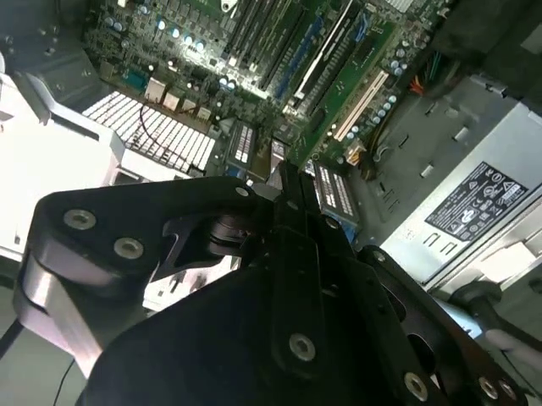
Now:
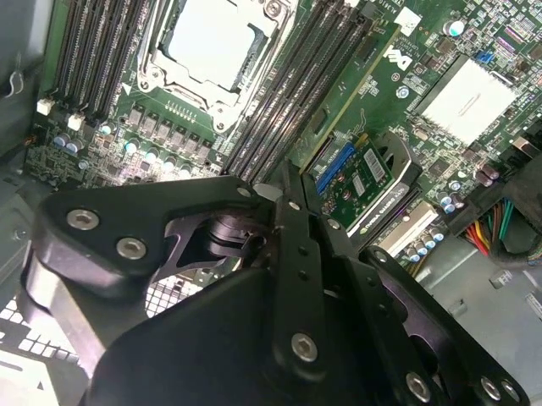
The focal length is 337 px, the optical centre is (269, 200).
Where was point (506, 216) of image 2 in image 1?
[434, 63]
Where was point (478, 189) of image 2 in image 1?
[418, 54]
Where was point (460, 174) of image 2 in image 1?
[404, 43]
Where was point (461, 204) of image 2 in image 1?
[406, 65]
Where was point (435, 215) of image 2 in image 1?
[386, 75]
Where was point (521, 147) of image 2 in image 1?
[444, 15]
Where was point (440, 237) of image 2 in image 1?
[394, 98]
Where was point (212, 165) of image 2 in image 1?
[219, 41]
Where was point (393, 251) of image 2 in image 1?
[358, 111]
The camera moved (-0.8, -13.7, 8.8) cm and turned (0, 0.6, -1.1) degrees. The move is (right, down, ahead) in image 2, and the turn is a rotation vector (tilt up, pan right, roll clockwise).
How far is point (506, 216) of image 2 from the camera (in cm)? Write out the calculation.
Match in image 1: (434, 63)
Lens distortion: small
Without the rotation = (434, 63) rotated by (0, -0.6, 1.1) degrees = (432, 67)
Parallax in y = 67 - 216 = -149 px
Pixels from centre = 67 - 200 = -133 px
Depth = (focal length * move down - pixels from centre * move ahead) / parallax = (337 * (-13.7) - (-133) * 8.8) / (-149) = (-4616.9 - (-1170.4)) / (-149) = -3446.5 / (-149) = 23.1 cm
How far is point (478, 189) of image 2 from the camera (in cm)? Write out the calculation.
Match in image 1: (418, 54)
Lens distortion: small
Without the rotation = (418, 54) rotated by (0, -0.6, 1.1) degrees = (417, 58)
Parallax in y = 58 - 189 = -131 px
Pixels from centre = 58 - 200 = -142 px
Depth = (focal length * move down - pixels from centre * move ahead) / parallax = (337 * (-13.7) - (-142) * 8.8) / (-131) = (-4616.9 - (-1249.6)) / (-131) = -3367.3 / (-131) = 25.7 cm
